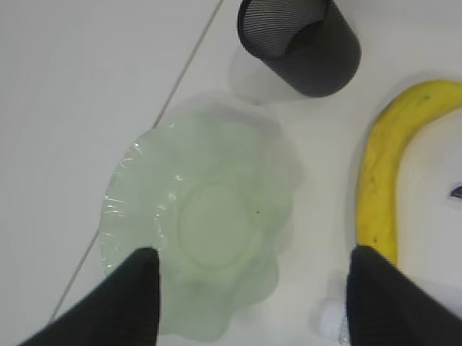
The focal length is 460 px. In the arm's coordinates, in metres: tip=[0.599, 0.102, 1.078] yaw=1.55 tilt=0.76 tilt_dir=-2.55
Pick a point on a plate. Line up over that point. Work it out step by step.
Plate: pixel (136, 221)
Where the gripper would land: (427, 273)
Gap right in the image ≈ -0.293 m
Gap up in the image ≈ 0.052 m
Image right, in the arm's axes = (cos(yaw), sin(yaw)) = (cos(1.55), sin(1.55)) = (0.021, 1.000)
Image up, in the arm's axes = (-sin(yaw), cos(yaw)) = (-1.000, 0.021)
Move = gap right · image right + gap up · image up = -0.293 · (0.021, 1.000) + 0.052 · (-1.000, 0.021) = (-0.058, -0.292) m
Goal = tip + move = (0.599, 0.102) + (-0.058, -0.292) = (0.541, -0.190) m
Distance to move = √((-0.058)² + (-0.292)²) = 0.298 m
Lined up to begin with (within 0.02 m)? 0.298 ≥ 0.02, so no
